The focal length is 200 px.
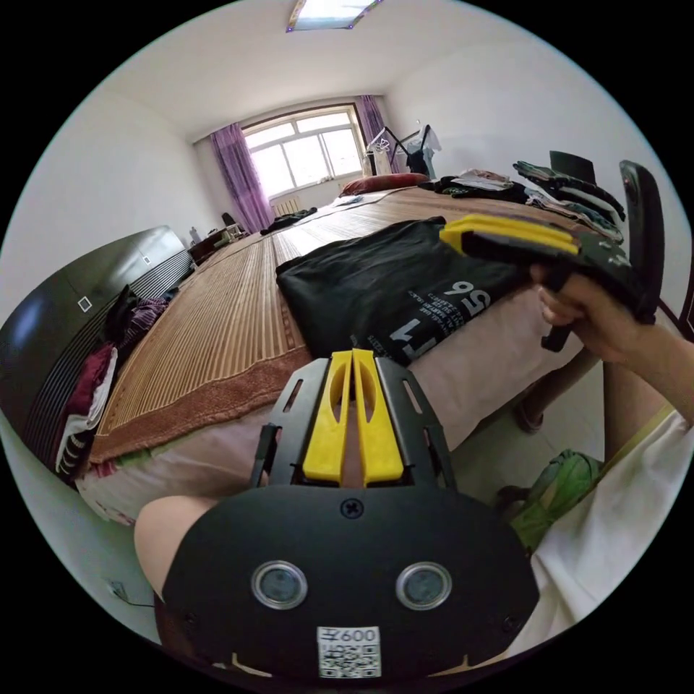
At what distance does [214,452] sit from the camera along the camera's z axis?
1.119ft

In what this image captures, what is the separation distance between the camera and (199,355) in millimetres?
545

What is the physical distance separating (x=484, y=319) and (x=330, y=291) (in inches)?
15.07

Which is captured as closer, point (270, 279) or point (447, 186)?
point (270, 279)

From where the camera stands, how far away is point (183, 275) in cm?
263.6

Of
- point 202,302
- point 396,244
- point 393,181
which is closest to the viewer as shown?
point 396,244

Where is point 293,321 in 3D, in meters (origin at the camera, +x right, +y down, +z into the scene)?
(-0.156, -0.092, 0.535)

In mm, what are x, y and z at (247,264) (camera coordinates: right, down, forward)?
(-716, -628, 1231)

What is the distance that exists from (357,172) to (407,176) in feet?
17.058

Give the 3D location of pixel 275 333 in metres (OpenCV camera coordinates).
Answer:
(-0.196, -0.056, 0.511)

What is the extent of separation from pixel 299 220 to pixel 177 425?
2730mm

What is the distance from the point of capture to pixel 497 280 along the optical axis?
415 mm

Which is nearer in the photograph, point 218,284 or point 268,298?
point 268,298

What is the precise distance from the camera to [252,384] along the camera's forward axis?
0.389 meters

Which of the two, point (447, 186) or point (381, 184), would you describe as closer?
point (447, 186)

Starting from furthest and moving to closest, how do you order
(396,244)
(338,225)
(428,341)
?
(338,225), (396,244), (428,341)

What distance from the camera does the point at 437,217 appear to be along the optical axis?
81.7 centimetres

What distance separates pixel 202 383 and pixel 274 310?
307 millimetres

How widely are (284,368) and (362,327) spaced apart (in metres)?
0.182

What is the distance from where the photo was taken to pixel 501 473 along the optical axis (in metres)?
1.005

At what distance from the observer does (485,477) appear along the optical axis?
40.84 inches

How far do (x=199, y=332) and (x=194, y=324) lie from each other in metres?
0.136

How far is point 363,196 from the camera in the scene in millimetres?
2305
